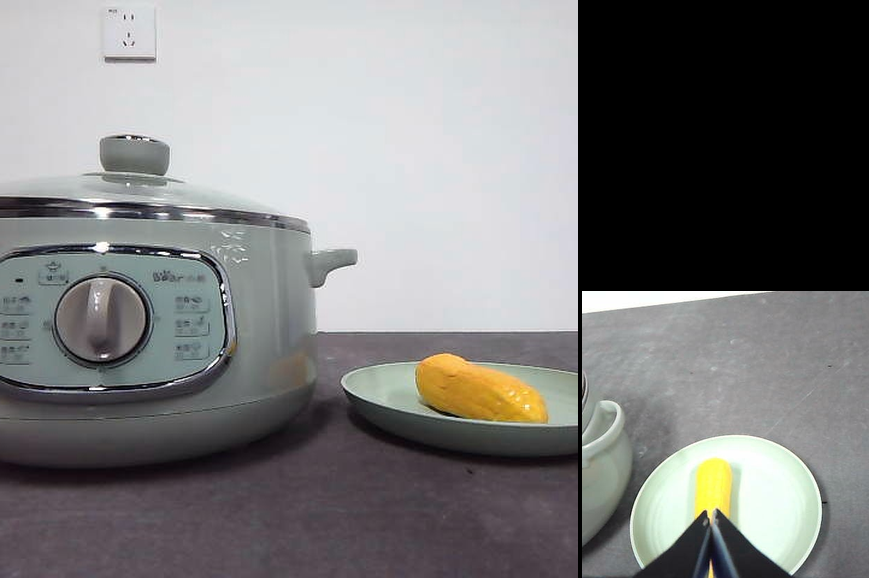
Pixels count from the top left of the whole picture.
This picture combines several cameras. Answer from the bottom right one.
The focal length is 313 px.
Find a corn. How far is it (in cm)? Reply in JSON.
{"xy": [713, 482], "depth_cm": 33.4}
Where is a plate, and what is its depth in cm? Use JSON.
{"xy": [776, 493], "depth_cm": 35.0}
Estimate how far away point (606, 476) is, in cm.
32.7
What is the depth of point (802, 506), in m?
0.329
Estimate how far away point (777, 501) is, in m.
0.343
